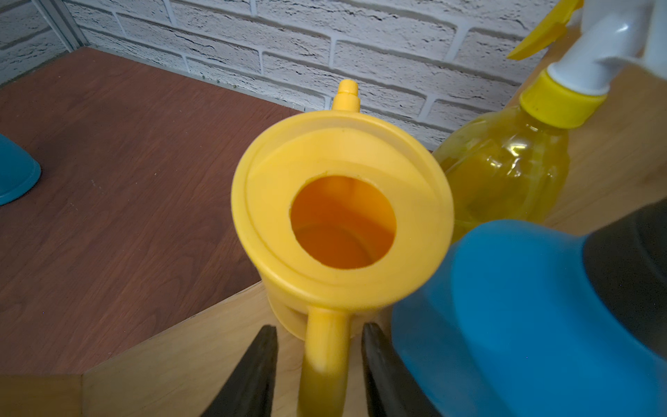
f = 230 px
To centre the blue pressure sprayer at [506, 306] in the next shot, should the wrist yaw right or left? Right.
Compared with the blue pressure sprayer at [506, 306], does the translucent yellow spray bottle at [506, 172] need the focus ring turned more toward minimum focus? No.
